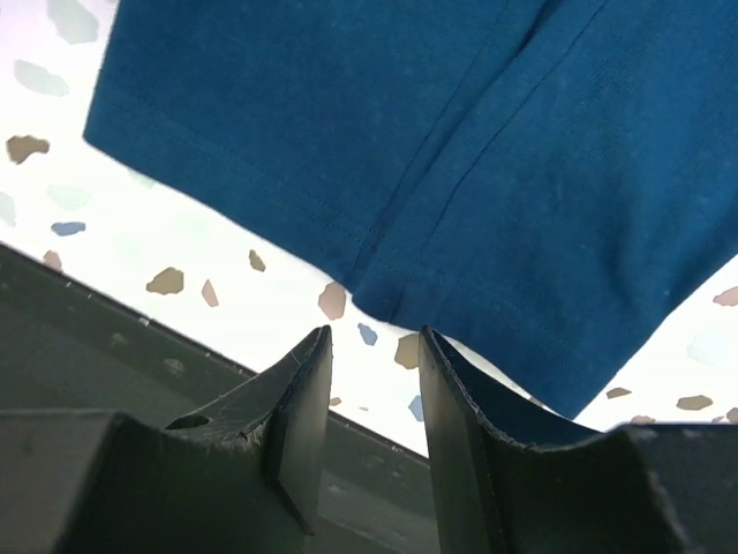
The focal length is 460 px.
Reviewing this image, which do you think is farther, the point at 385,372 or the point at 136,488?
the point at 385,372

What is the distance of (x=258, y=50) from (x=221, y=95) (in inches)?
0.79

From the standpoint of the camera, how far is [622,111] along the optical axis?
141mm

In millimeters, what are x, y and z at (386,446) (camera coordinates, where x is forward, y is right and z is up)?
(221, 4, -79)

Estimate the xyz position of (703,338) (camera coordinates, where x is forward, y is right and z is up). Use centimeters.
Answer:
(17.9, 13.0, -2.2)

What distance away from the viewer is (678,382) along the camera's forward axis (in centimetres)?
18.9

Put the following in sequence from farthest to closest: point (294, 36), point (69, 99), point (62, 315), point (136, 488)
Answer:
1. point (62, 315)
2. point (69, 99)
3. point (294, 36)
4. point (136, 488)

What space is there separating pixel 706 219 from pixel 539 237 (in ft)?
0.18

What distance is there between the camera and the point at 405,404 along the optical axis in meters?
0.21

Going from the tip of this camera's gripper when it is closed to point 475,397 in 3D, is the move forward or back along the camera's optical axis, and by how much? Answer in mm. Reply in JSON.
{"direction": "back", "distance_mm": 61}

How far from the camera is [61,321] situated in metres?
0.21

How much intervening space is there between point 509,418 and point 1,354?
25.4 centimetres

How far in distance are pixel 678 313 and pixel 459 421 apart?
5.66 inches

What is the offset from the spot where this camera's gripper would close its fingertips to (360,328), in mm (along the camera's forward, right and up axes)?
(46, -6, -1)

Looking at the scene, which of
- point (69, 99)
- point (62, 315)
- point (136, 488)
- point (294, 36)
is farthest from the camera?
point (62, 315)

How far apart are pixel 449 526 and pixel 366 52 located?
0.14 m

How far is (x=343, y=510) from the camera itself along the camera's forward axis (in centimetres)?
24.1

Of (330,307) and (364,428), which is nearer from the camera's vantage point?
(330,307)

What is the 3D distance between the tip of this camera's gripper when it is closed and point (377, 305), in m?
0.03

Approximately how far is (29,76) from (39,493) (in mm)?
194

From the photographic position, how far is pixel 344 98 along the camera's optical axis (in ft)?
0.50

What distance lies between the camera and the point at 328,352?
0.13 m

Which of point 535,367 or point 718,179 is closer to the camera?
point 718,179

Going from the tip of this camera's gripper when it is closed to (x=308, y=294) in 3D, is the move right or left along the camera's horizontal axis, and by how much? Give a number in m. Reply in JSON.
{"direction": "left", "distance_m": 0.028}

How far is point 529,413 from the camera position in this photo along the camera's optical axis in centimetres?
7.9

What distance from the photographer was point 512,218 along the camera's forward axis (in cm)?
16.2

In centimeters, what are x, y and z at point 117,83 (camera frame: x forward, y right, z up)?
(15.7, -9.2, 7.0)
